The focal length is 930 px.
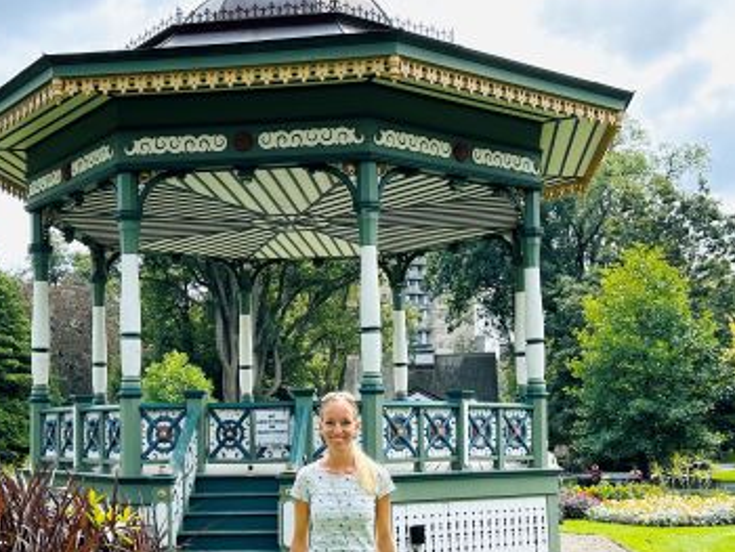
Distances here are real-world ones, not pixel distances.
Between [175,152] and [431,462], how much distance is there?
5007 millimetres

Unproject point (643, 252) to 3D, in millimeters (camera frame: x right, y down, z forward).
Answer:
(7782, -582, 27425)

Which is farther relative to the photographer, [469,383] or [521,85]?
[469,383]

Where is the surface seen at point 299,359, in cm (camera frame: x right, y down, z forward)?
(-261, 320, 3518)

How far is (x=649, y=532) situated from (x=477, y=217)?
6.82m

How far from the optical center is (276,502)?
413 inches

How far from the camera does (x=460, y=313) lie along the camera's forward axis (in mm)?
41511

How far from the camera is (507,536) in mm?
11135

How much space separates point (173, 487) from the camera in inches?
390

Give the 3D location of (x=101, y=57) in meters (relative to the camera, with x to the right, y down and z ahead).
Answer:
(-2.73, -2.22, 9.70)

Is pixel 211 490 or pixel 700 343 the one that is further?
pixel 700 343

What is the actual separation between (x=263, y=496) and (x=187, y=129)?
4.25m

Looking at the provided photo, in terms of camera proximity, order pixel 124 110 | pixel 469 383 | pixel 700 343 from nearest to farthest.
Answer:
pixel 124 110, pixel 700 343, pixel 469 383

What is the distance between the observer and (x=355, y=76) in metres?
9.74

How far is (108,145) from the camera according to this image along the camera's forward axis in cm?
1065

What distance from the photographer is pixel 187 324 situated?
3286cm

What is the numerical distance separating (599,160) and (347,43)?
18.9 ft

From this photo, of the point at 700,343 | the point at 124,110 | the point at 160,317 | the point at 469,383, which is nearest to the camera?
the point at 124,110

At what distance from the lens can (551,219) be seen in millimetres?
40788

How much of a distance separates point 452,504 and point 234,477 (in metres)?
2.59

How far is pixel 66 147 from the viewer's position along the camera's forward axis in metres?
11.5

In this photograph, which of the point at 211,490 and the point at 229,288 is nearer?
the point at 211,490

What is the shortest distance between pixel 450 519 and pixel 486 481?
0.67m
